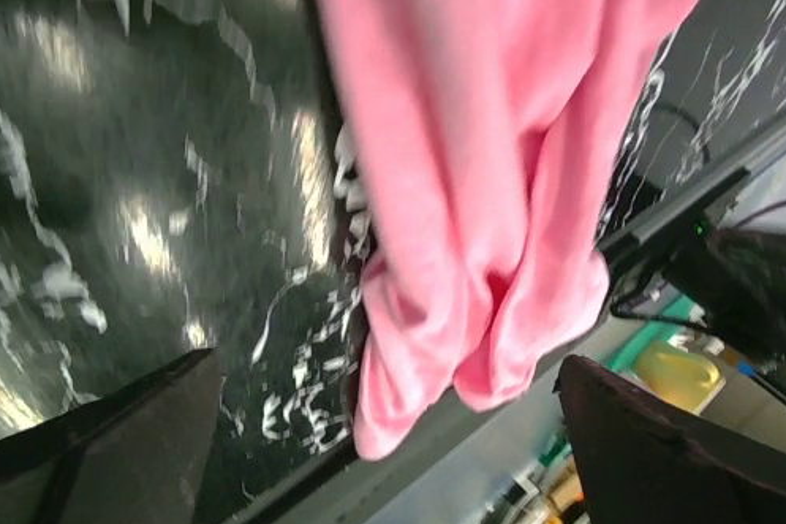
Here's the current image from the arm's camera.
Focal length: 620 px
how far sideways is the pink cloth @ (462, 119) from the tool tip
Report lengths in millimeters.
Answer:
19 millimeters right
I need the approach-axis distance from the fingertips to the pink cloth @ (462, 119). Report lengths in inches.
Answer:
2.5 inches
